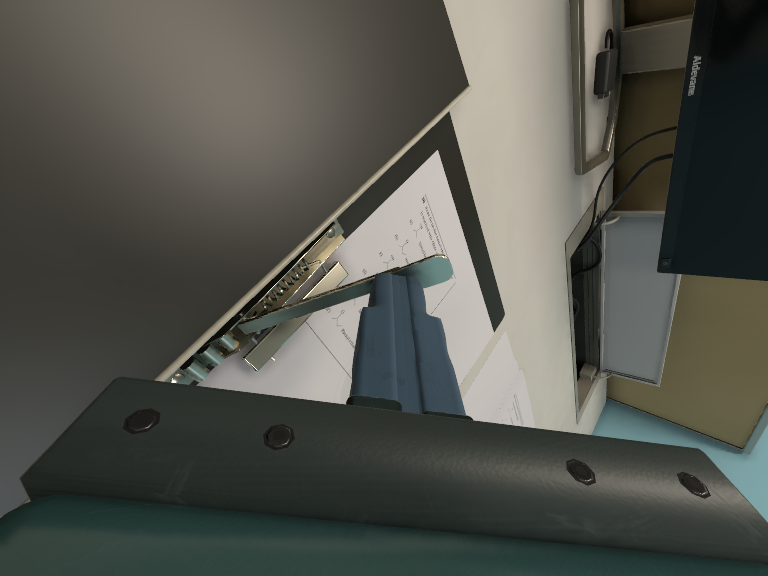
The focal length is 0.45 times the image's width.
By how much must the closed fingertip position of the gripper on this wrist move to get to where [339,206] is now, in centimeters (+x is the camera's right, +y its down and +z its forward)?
(-2.7, -4.4, 2.6)

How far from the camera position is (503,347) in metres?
0.409

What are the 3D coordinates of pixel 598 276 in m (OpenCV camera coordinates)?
(0.375, -0.020, 0.627)

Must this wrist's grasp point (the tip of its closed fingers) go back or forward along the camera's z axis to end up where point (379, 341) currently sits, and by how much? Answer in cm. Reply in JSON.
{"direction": "back", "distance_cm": 4.8}

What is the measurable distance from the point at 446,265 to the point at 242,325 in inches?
3.83

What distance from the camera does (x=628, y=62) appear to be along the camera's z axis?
43.3cm

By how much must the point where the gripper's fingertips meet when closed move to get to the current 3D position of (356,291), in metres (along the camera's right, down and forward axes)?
(-0.016, -0.002, 0.002)

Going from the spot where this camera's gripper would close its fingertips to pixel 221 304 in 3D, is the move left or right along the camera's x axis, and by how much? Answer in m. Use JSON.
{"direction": "left", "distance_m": 0.072}

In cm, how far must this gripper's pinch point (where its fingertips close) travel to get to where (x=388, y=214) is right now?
9.4

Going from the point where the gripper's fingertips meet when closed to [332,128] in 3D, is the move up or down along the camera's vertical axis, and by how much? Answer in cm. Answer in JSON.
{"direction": "up", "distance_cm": 7.8}

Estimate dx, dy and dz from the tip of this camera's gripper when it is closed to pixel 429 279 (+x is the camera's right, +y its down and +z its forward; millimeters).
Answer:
(15, -7, -2)

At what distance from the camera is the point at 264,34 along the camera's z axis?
142 millimetres

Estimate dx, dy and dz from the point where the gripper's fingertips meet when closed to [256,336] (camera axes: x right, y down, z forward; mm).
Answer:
(-70, 22, 32)

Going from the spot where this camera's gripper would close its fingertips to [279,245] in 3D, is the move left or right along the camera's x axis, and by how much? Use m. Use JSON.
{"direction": "left", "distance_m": 0.051}

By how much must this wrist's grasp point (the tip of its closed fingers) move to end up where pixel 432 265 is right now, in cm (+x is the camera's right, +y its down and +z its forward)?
(1.5, -1.2, -0.7)

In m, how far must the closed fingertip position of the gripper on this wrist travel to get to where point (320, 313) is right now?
0.072

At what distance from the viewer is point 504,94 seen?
0.974 ft

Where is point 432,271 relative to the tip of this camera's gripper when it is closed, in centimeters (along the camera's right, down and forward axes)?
(1.6, -1.0, -0.5)
